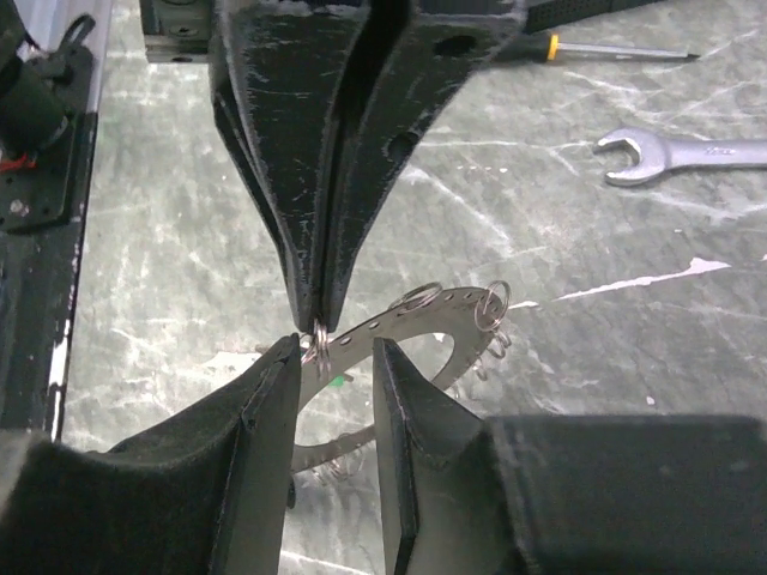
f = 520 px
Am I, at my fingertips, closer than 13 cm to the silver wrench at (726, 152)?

no

